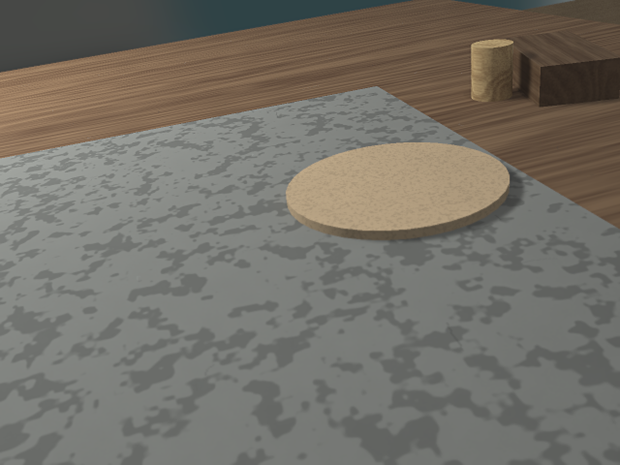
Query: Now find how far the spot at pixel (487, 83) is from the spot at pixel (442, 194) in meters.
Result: 0.149 m
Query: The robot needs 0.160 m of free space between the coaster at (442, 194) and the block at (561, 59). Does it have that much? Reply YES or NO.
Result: NO
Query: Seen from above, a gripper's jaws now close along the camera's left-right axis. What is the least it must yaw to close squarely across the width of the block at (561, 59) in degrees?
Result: 6°
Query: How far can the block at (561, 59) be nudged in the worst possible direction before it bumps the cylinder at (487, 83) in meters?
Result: 0.007 m
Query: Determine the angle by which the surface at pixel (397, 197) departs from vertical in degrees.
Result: 90°
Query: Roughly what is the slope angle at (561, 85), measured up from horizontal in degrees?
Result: 90°
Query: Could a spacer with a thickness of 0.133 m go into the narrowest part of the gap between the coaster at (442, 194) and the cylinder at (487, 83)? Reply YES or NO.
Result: NO
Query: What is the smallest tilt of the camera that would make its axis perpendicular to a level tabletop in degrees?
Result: 63°
